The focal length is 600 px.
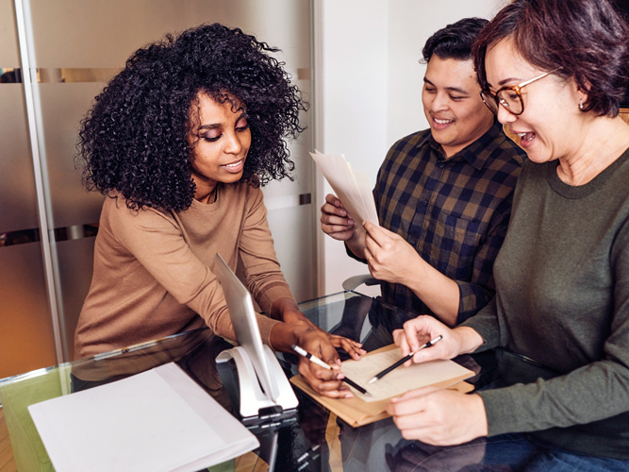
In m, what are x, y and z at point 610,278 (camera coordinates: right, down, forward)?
(0.53, 0.08, 1.05)

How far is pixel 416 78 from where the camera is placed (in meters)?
2.90

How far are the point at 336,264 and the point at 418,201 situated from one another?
4.53ft

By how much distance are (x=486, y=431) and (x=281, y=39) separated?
2271 millimetres

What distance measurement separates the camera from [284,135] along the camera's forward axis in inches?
74.7

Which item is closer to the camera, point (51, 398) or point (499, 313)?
point (51, 398)

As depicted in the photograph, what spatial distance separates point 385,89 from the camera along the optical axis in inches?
121

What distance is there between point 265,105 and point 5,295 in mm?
1426

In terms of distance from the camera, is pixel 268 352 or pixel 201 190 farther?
pixel 201 190

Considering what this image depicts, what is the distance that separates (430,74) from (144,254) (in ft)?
2.98

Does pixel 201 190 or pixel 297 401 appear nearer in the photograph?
pixel 297 401

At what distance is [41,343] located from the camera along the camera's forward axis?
2.46 m

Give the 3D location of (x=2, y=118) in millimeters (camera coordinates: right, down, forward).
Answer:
(-1137, -428, 2218)

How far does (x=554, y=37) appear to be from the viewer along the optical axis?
103 centimetres

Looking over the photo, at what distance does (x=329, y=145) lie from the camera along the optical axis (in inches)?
117

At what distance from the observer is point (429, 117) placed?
5.64ft

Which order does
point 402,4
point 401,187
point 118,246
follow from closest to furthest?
point 118,246
point 401,187
point 402,4

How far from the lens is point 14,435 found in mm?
1104

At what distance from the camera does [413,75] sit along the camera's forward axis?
9.57 ft

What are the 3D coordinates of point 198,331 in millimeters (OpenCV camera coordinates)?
(-276, 229, 1438)

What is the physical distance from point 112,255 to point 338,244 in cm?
166

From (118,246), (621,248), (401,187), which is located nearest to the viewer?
(621,248)

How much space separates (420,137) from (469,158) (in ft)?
0.96
